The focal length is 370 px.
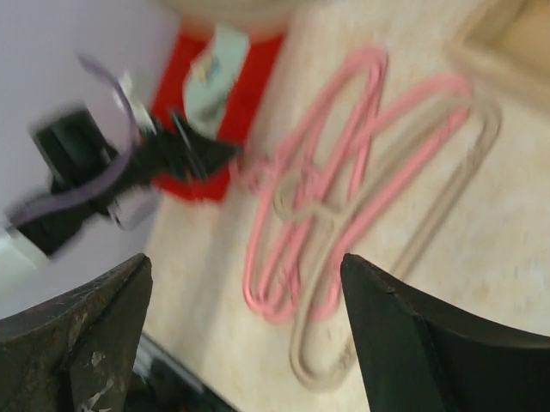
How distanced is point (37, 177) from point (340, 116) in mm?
592

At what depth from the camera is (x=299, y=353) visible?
51.8 centimetres

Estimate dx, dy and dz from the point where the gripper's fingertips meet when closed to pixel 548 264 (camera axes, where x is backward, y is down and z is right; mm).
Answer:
(-223, 36, 279)

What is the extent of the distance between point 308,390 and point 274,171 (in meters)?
0.334

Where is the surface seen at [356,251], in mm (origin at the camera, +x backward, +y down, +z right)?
(-507, 61, 109)

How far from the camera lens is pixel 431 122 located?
485 millimetres

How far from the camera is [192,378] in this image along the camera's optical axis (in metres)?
0.640

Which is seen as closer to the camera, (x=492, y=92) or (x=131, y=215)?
(x=492, y=92)

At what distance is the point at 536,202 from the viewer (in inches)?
15.40

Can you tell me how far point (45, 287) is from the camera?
0.755 m

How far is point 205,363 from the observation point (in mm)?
632

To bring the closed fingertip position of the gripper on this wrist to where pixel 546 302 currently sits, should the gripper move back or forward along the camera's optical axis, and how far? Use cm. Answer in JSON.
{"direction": "forward", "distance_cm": 21.6}

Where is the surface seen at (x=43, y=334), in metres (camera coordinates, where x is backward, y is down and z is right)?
(-0.070, 0.025, -0.045)

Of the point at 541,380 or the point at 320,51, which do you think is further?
the point at 320,51

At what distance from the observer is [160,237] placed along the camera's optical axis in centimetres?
82.1

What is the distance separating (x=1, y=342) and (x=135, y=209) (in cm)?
85.5

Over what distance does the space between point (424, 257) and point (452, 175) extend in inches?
4.08

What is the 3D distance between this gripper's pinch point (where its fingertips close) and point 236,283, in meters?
0.500

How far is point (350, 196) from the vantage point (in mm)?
532

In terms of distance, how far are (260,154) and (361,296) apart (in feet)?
1.866

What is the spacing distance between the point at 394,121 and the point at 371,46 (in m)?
0.141

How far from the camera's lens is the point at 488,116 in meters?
0.443

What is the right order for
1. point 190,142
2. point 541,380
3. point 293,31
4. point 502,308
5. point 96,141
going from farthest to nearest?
point 293,31 > point 190,142 > point 96,141 > point 502,308 > point 541,380

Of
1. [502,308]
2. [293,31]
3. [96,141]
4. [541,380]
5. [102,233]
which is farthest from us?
[102,233]

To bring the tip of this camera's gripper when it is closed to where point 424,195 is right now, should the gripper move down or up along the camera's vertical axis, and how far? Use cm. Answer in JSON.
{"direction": "up", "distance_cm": 3.5}

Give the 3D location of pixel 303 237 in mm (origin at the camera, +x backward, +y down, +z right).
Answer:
(-565, 47, 43)

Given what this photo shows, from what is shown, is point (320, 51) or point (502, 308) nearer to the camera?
point (502, 308)
